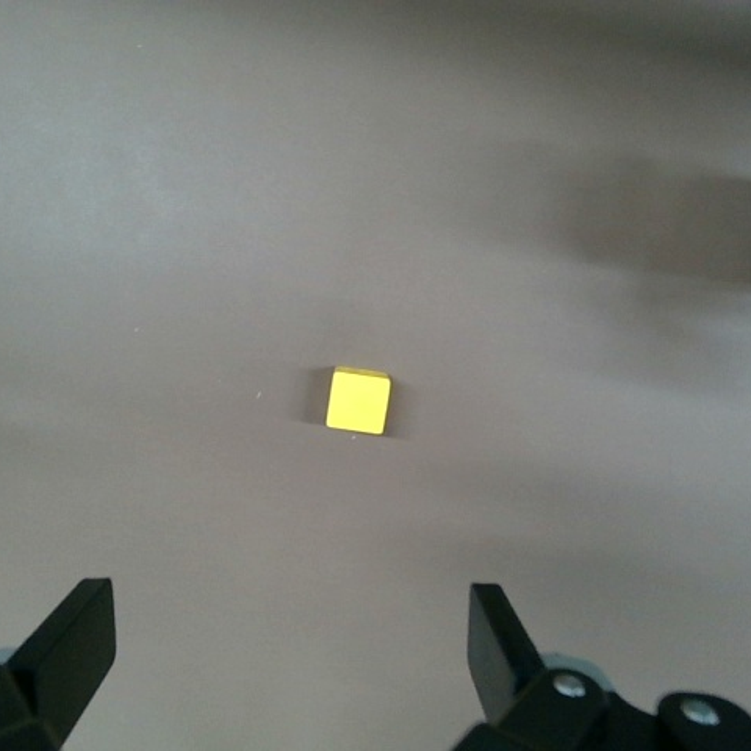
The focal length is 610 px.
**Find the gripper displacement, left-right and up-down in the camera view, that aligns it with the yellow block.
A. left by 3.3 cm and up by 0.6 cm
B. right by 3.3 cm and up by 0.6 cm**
B. right by 3.3 cm and up by 0.6 cm

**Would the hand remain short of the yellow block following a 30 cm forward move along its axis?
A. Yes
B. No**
A. Yes

